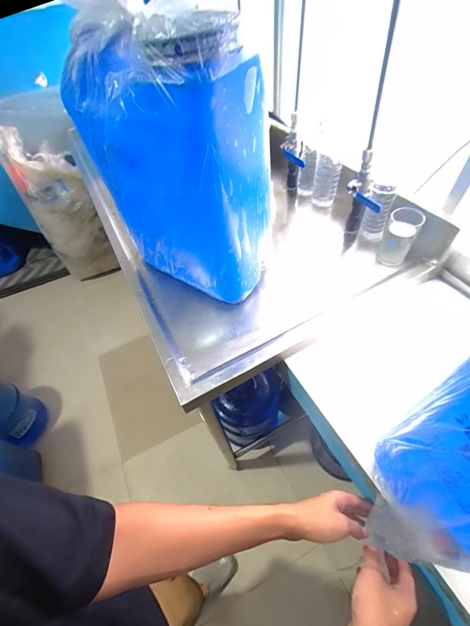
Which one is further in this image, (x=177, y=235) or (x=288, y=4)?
(x=288, y=4)

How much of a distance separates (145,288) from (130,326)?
1.431 metres

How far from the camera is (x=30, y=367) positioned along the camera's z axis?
5.607 ft

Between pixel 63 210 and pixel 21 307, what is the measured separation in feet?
2.335

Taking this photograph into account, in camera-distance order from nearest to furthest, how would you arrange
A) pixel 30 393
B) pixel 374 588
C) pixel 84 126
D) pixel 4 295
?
pixel 374 588
pixel 84 126
pixel 30 393
pixel 4 295

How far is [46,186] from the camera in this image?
135.0cm

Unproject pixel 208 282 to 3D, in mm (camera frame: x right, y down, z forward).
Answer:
(-53, -61, 571)

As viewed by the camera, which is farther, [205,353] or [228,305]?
[228,305]

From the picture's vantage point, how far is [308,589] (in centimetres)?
94.8

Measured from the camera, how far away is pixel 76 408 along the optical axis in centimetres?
195.9

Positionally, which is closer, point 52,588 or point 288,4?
point 52,588

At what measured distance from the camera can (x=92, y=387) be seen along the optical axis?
76.55 inches

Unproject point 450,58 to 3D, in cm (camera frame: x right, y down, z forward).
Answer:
(33.7, -40.0, 45.4)

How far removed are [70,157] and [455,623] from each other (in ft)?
6.270

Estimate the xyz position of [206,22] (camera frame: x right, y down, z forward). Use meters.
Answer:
(-0.028, -0.292, 0.290)

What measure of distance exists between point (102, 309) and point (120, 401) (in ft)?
2.191

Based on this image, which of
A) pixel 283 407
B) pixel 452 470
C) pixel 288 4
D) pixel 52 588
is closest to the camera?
pixel 52 588

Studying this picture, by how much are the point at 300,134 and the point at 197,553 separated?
2.706 ft

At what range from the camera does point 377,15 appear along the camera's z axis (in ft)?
1.803

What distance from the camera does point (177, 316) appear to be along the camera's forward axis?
0.626 m

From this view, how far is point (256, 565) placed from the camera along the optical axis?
100.9 centimetres

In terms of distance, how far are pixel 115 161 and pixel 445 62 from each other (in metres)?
0.548

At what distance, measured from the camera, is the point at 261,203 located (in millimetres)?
485
